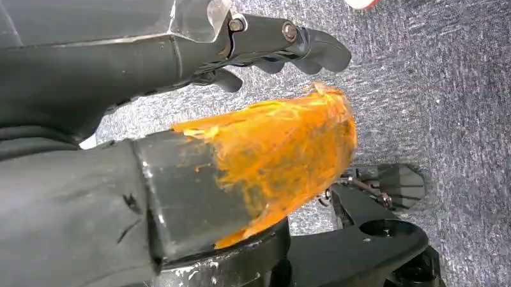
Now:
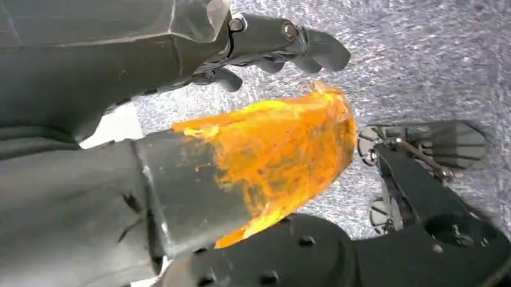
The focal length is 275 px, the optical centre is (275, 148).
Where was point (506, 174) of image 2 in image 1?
[443, 214]
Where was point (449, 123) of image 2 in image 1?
[393, 166]
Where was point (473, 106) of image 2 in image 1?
[412, 151]
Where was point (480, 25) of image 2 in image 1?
[412, 84]
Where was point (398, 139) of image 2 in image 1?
[350, 178]
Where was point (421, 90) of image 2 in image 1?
[369, 136]
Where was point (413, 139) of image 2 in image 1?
[363, 179]
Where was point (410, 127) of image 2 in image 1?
[360, 169]
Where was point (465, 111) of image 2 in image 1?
[405, 156]
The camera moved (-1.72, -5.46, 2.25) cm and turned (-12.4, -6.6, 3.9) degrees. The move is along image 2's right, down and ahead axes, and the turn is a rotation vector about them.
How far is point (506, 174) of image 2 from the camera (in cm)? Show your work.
Match in image 1: (443, 214)
Lens distortion: small
Without the rotation = (443, 214) rotated by (12.4, 6.6, -3.9) degrees = (487, 143)
Shift in y = 143 − 174 = -31 px
Pixels from centre = 143 − 148 = -5 px
Depth = (focal length × move down − pixels from centre × move ahead) ÷ shift = (275 × (-5.46) − (-5) × 2.25) ÷ (-31) = (-1501.5 − (-11.25)) ÷ (-31) = -1490.25 ÷ (-31) = 48.1 cm
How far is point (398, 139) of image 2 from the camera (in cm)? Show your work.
Match in image 1: (350, 178)
Lens distortion: small
Without the rotation = (350, 178) rotated by (12.4, 6.6, -3.9) degrees = (385, 112)
Shift in y = 112 − 139 = -27 px
Pixels from centre = 112 − 148 = -36 px
Depth = (focal length × move down − pixels from centre × move ahead) ÷ shift = (275 × (-5.46) − (-36) × 2.25) ÷ (-27) = (-1501.5 − (-81)) ÷ (-27) = -1420.5 ÷ (-27) = 52.6 cm
